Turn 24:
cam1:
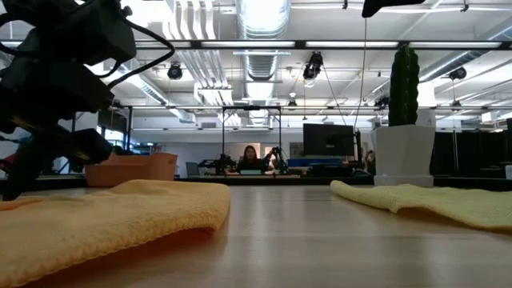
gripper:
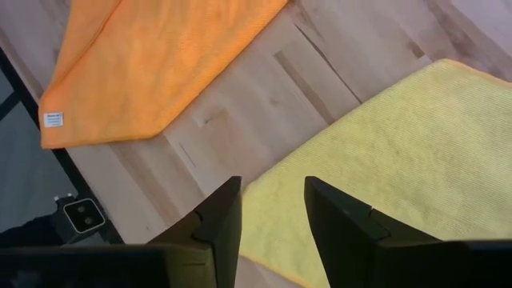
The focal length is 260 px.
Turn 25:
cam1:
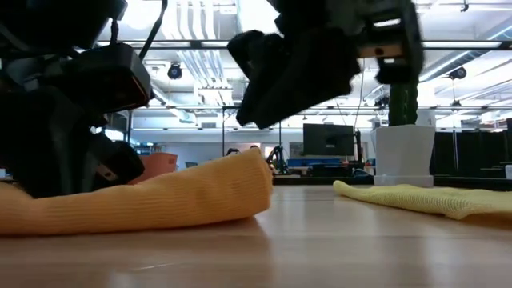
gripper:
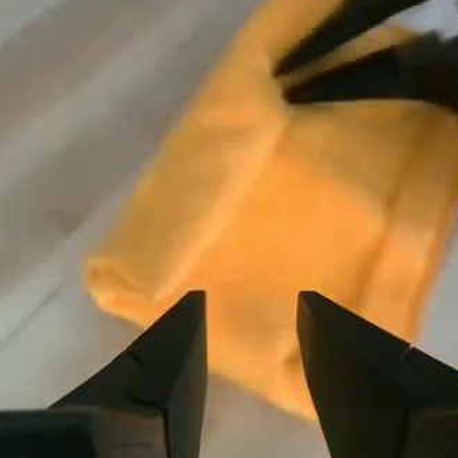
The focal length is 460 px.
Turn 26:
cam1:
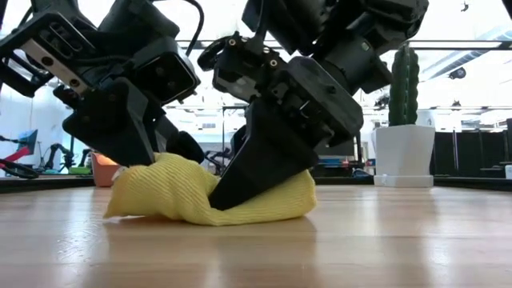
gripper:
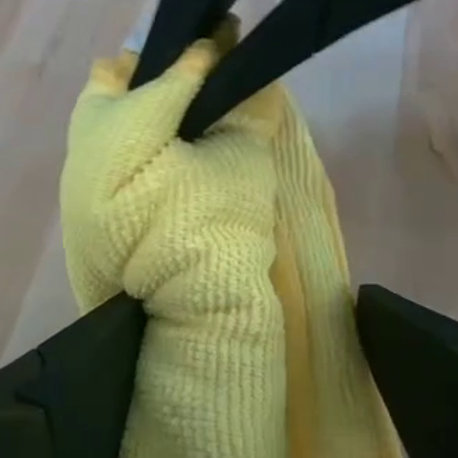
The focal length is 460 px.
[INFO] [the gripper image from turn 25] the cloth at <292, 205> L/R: right
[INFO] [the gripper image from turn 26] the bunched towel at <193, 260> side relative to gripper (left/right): left
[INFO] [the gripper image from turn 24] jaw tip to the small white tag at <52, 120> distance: 42 centimetres
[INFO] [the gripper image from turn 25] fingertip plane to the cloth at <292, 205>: 9 centimetres
